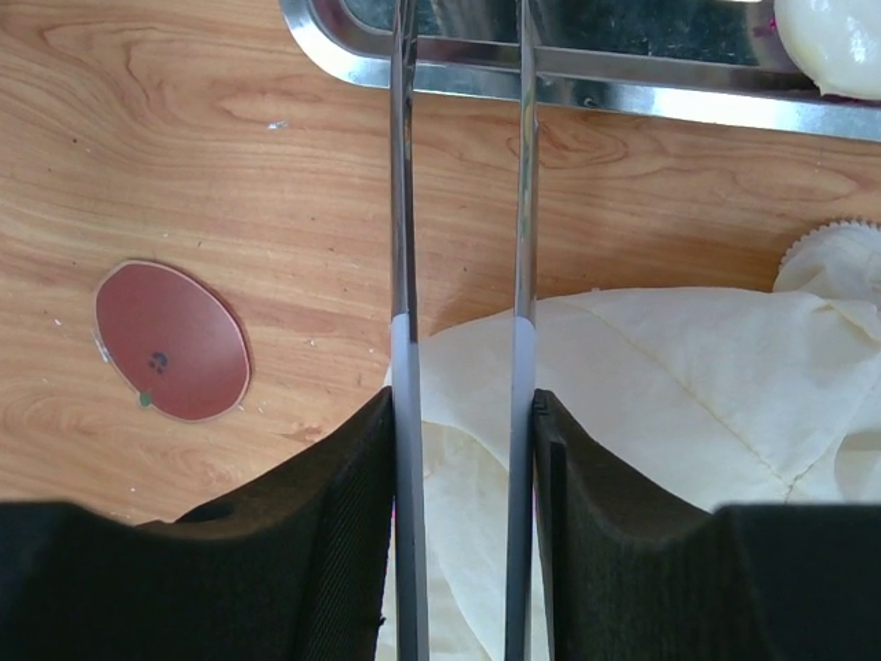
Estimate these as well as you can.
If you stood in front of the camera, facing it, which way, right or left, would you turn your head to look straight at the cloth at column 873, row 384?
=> left
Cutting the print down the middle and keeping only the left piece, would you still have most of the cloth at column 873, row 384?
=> no
